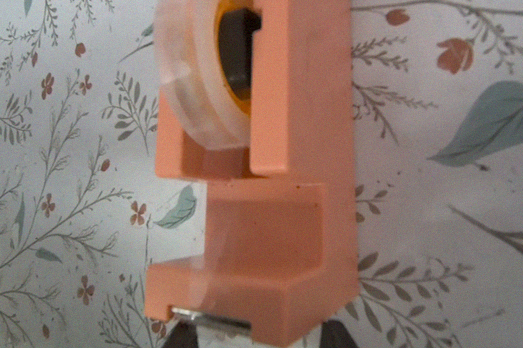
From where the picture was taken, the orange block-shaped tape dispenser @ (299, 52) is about 9.1 cm away.
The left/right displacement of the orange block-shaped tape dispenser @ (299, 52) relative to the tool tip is 0.9 cm to the right.
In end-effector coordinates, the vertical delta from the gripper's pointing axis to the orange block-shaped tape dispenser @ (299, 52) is 6.7 cm up.
